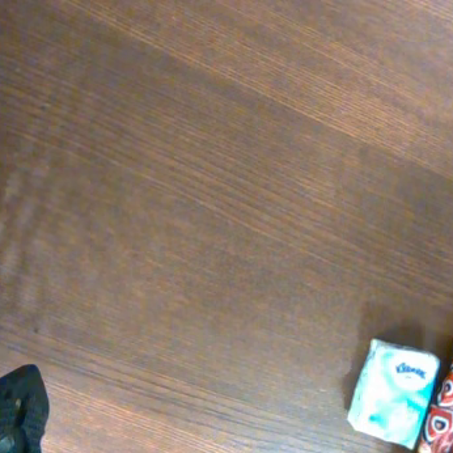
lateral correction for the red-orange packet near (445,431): right
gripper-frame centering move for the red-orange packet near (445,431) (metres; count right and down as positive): (0.149, 0.215)
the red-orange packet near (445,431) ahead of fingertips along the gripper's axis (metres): 0.164
